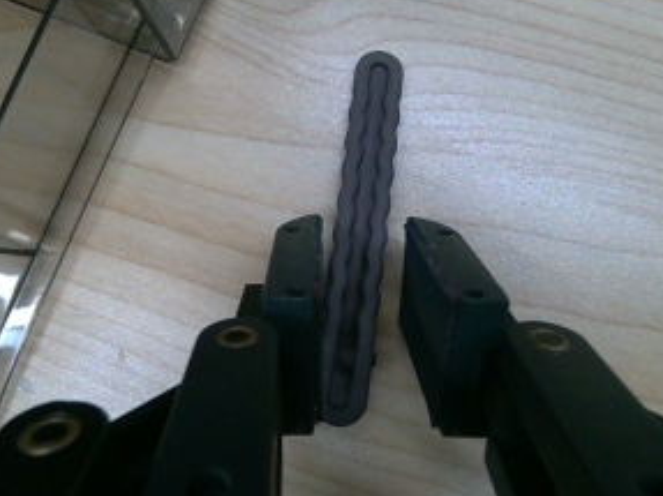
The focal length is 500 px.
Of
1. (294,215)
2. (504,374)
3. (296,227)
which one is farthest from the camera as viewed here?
(294,215)

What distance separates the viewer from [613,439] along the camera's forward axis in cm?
5.4

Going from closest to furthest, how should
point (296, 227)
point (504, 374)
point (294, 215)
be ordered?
point (504, 374), point (296, 227), point (294, 215)

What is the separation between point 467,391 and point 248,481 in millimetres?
40

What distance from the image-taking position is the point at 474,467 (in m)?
0.108

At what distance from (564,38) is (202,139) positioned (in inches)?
3.45

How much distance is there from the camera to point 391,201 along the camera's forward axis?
10.2cm

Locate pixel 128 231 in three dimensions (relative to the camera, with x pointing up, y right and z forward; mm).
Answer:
(4, -46, 113)

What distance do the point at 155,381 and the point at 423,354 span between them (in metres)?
0.062

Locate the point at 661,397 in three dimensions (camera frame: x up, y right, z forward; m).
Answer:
(-0.032, 0.071, 0.109)

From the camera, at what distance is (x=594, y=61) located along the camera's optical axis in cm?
11.6

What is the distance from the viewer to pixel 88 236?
0.372 feet

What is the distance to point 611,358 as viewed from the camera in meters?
0.110

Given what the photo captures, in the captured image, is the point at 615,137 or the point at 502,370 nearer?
the point at 502,370

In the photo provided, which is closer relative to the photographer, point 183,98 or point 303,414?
point 303,414

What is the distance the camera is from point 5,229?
0.114 meters

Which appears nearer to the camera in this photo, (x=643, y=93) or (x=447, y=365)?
(x=447, y=365)

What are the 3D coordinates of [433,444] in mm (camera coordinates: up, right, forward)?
(-42, 22, 108)

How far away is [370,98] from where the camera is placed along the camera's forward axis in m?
0.114

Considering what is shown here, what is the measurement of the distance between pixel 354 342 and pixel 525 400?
1.35 inches

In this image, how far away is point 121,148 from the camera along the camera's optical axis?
115 mm

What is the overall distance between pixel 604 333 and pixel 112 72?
4.98 inches

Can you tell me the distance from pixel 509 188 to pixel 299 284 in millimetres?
62
